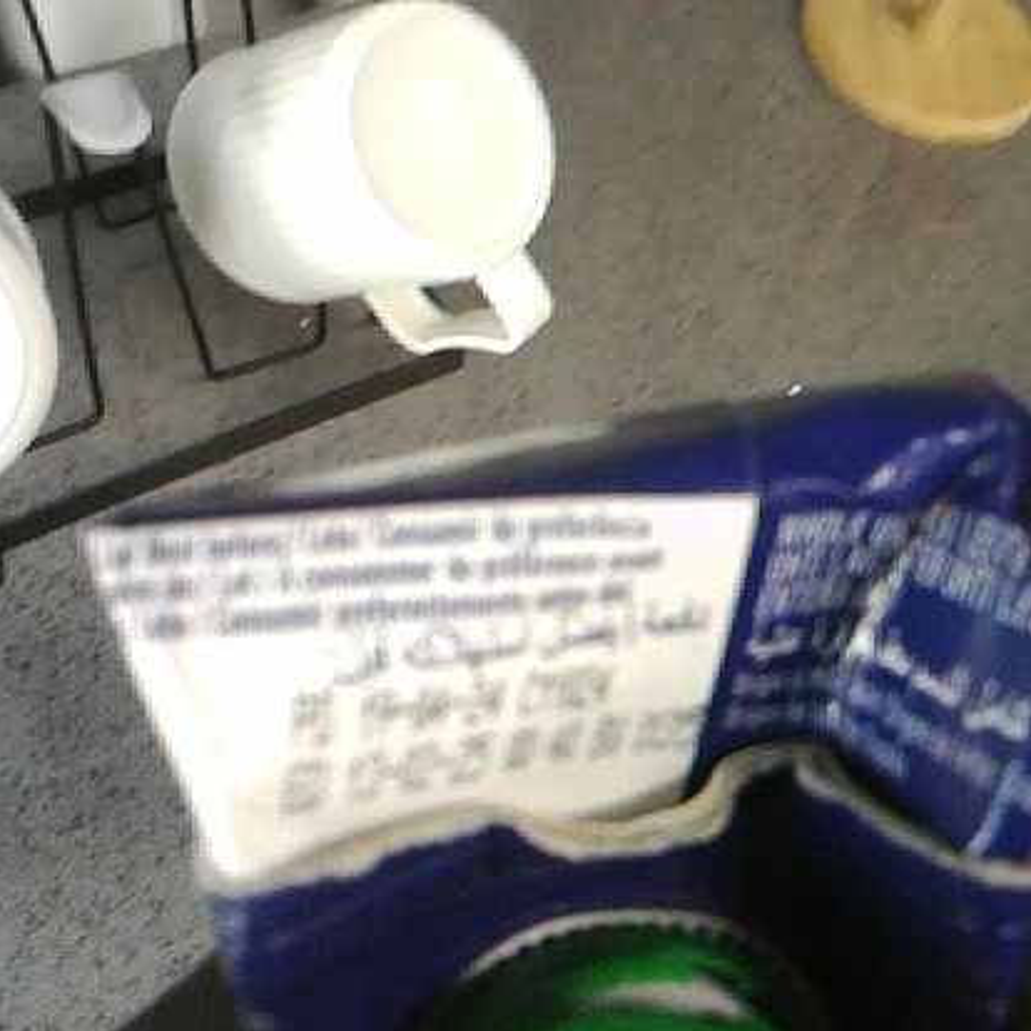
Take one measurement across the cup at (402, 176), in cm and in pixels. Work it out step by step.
Actual size ≈ 11.9 cm
Edge pixels: (170, 176), (551, 176)
Size in the image = 551 - 170 = 381 px
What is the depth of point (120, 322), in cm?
45.1
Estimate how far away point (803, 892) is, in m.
0.086
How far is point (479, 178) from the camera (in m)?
0.355
